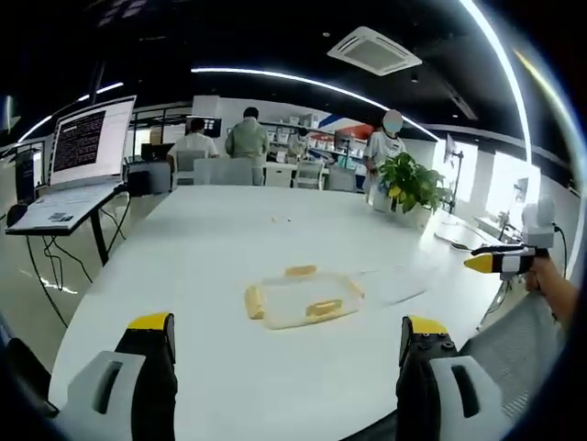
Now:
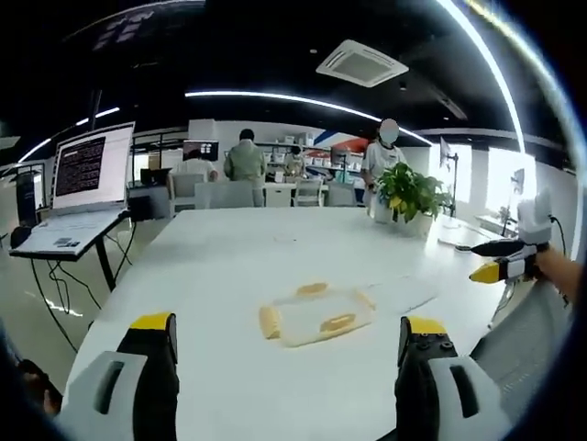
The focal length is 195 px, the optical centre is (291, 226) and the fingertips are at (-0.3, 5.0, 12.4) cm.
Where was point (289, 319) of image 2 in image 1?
[275, 300]
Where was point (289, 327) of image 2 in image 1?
[274, 309]
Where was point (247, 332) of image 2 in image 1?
[231, 311]
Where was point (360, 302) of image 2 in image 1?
[349, 289]
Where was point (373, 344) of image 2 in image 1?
[361, 333]
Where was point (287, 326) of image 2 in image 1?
[272, 308]
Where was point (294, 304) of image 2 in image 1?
[282, 285]
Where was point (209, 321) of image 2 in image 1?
[196, 298]
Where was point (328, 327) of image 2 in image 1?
[314, 312]
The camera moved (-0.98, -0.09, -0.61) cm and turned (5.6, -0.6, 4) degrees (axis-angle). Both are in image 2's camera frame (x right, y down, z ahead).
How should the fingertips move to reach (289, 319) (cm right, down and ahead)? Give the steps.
Match in image 1: (275, 300)
Lens distortion: small
Without the rotation = (275, 300) rotated by (-5.6, 0.6, -4) degrees = (283, 324)
Disparity in x = 283 - 289 = -6 px, too small to triangulate
Estimated depth ≈ 29.3 cm
Right of the camera ≈ -0.3 cm
Down from the camera ≈ 15.0 cm
From the fingertips = (right, down, depth) - fingertips = (-0.3, 15.0, 29.3) - (-0.3, 5.0, 12.4) = (0.0, 10.0, 16.9) cm
Between the fingers? no
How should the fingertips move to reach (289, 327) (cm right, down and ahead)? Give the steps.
Match in image 1: (274, 309)
Lens distortion: small
Without the rotation = (274, 309) rotated by (-5.6, 0.6, -4) degrees = (282, 333)
Disparity in x = 282 - 289 = -7 px, too small to triangulate
Estimated depth ≈ 27.4 cm
Right of the camera ≈ -0.3 cm
Down from the camera ≈ 15.6 cm
From the fingertips = (right, down, depth) - fingertips = (-0.3, 15.6, 27.4) - (-0.3, 5.0, 12.4) = (0.0, 10.6, 15.0) cm
Between the fingers? no
